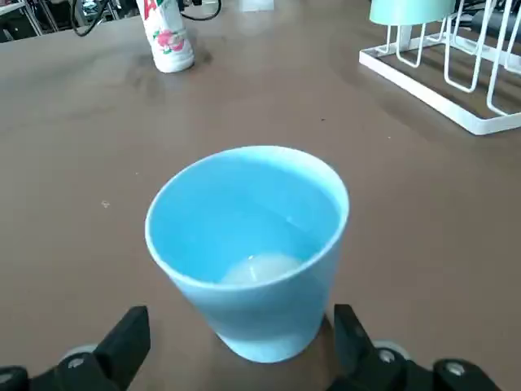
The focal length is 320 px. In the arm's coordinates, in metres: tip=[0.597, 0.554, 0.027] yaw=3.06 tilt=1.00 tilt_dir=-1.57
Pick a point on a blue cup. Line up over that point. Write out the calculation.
Blue cup: pixel (245, 204)
Going straight down, the gripper lands at: (250, 327)
Offset right in the picture ~ 0.005 m
Offset up in the picture ~ 0.037 m
Picture right, in the arm's axes = (cos(yaw), sin(yaw)) = (cos(3.06), sin(3.06)) = (-0.997, 0.082)
Picture up, in the arm's axes = (-sin(yaw), cos(yaw)) = (-0.082, -0.997)
Move = offset right * picture right + offset up * picture up = 0.005 * (-0.997, 0.082) + 0.037 * (-0.082, -0.997) = (-0.008, -0.036) m
Target = tip + move = (0.597, 0.554) + (-0.008, -0.036) = (0.589, 0.518) m
Length of the move = sqrt((-0.008)**2 + (-0.036)**2) = 0.037 m
Lined up already (within 0.02 m)? 0.037 >= 0.02, so no
